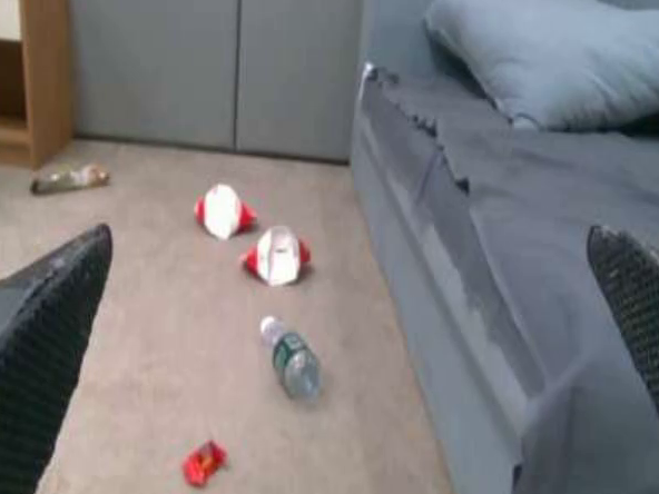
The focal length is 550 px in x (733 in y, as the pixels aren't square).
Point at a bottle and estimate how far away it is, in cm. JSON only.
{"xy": [295, 361], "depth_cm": 81.7}
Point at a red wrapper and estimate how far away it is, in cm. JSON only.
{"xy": [202, 464], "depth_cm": 69.8}
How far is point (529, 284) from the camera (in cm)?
51.7
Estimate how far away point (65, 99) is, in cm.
170.6
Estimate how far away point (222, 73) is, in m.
1.77
